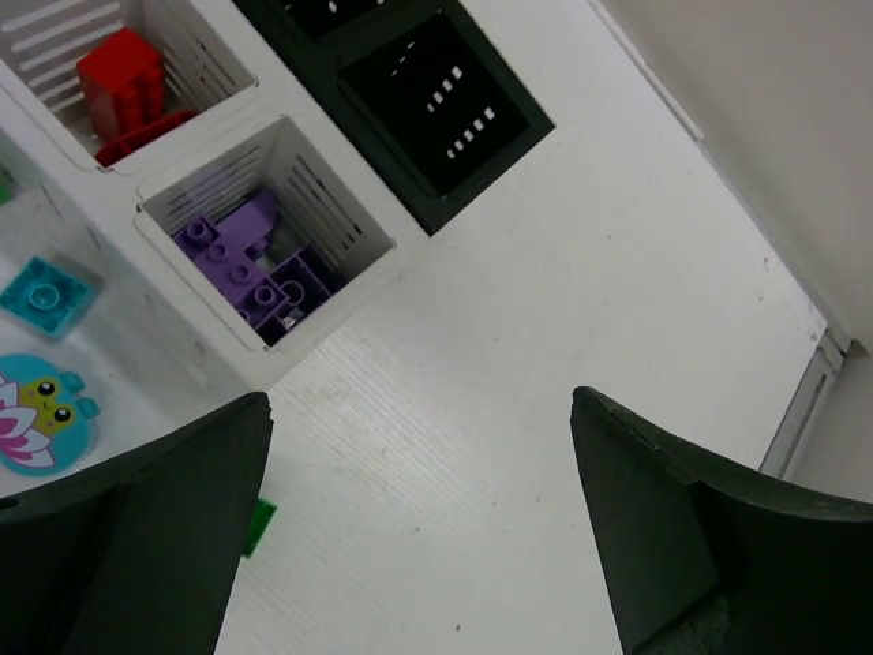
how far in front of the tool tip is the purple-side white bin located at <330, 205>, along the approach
135 millimeters
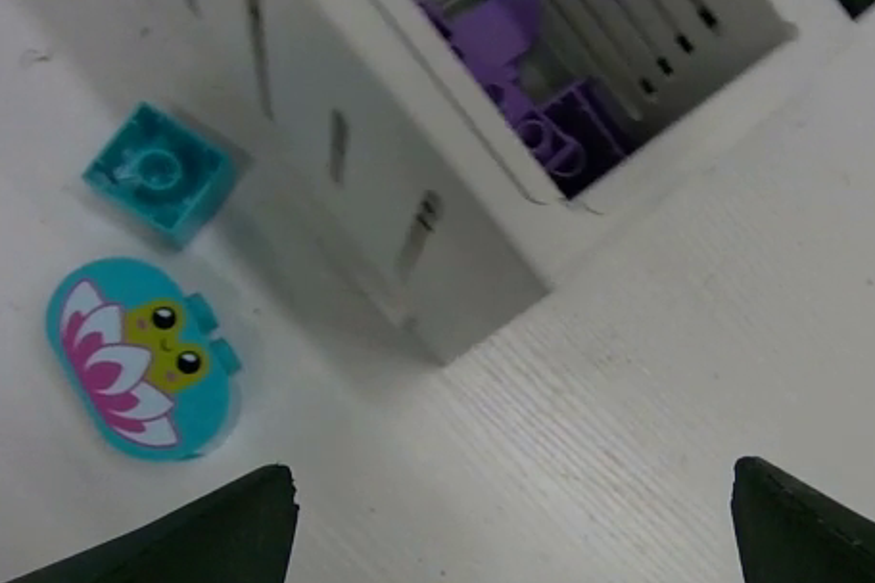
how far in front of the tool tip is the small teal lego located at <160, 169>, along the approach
125 millimeters
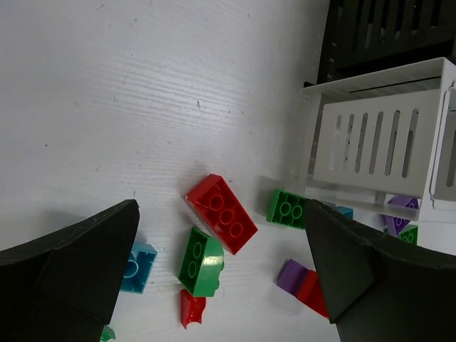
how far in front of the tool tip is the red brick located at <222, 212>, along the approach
39 millimeters
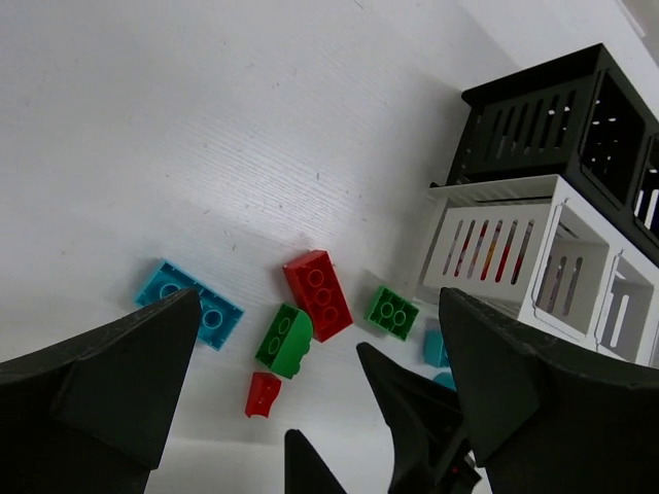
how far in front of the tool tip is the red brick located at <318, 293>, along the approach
90 millimeters
